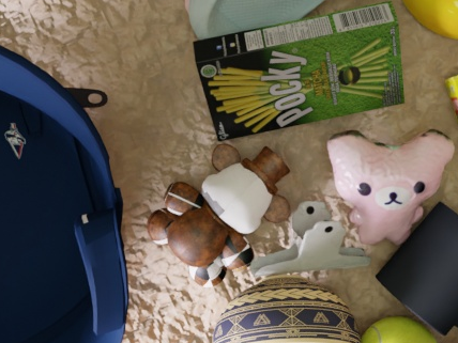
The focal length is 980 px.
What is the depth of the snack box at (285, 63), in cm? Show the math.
Endpoints: (202, 91), (401, 51)
Actual size ≈ 15.2 cm
Apparent size = √((401 − 202)² + (91 − 51)²) = 203 px
Depth = focal length × actual size / apparent size = 980 × 15.2 / 203 = 73.4 cm
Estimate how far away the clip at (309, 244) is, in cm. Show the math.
Endpoints: (249, 269), (368, 256)
Actual size ≈ 9.3 cm
Apparent size = √((368 − 249)² + (269 − 256)²) = 120 px
Depth = focal length × actual size / apparent size = 980 × 9.3 / 120 = 76.0 cm
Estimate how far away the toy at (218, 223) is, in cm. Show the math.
Endpoints: (279, 155), (177, 259)
Actual size ≈ 11.2 cm
Apparent size = √((279 − 177)² + (259 − 155)²) = 146 px
Depth = focal length × actual size / apparent size = 980 × 11.2 / 146 = 75.2 cm
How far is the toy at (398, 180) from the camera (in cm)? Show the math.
Endpoints: (327, 151), (454, 151)
Actual size ≈ 9.9 cm
Apparent size = 454 − 327 = 127 px
Depth = focal length × actual size / apparent size = 980 × 9.9 / 127 = 76.4 cm
